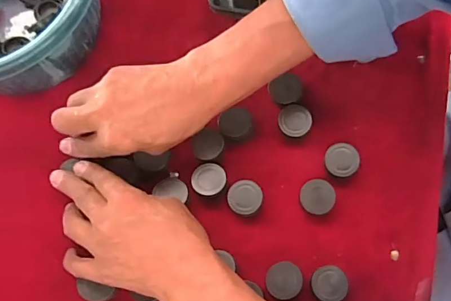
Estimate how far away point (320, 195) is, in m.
0.391
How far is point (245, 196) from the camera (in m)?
0.394
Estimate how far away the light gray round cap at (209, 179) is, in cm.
39.8
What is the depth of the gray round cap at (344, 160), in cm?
40.6
